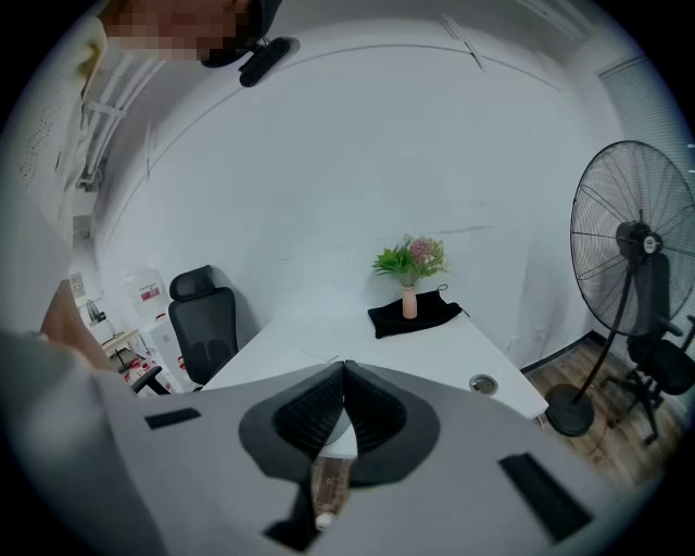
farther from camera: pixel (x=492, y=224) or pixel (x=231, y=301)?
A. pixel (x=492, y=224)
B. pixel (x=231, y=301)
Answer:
B.
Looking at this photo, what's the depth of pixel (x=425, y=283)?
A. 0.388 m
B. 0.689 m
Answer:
B.
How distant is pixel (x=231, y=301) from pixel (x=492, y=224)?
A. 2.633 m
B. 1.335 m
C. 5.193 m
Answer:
B.
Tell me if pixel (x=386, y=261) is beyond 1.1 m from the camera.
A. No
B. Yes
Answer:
A.
